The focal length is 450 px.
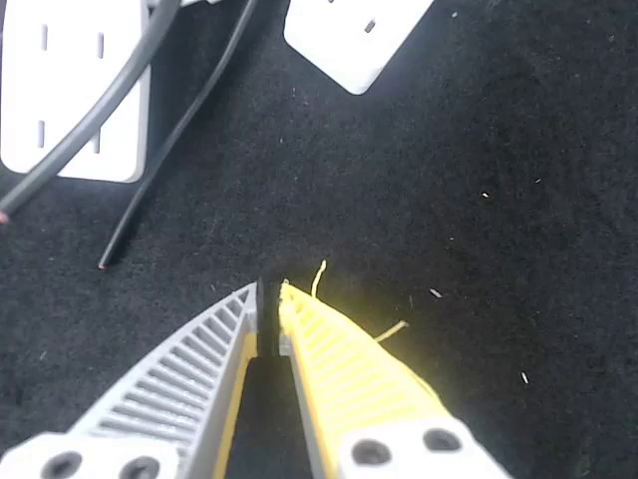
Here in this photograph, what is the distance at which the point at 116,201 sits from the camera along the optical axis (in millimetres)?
128

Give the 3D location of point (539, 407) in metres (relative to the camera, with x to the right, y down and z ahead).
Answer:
(0.070, 0.052, 0.137)

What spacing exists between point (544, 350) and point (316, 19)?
0.122 meters

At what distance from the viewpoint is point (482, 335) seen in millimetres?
137

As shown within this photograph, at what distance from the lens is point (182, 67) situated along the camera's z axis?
13.3 centimetres

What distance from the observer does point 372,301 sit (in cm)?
13.4

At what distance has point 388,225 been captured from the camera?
13.7cm

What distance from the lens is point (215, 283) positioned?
0.425ft

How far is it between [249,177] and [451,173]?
6.2cm

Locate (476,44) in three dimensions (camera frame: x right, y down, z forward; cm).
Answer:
(5.3, -6.0, 14.5)

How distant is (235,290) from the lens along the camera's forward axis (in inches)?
5.12

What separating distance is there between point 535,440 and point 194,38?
0.513 feet

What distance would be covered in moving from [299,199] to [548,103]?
0.086 m

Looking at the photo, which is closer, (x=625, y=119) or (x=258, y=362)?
(x=258, y=362)

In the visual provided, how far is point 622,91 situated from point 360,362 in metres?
0.130

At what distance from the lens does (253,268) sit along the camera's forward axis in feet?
0.430

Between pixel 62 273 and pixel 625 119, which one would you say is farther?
pixel 625 119

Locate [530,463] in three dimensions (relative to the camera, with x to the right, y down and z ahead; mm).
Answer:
(66, 68, 135)

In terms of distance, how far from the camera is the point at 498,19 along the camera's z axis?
0.146m

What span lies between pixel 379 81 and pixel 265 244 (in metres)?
0.061

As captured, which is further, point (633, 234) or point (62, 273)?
point (633, 234)
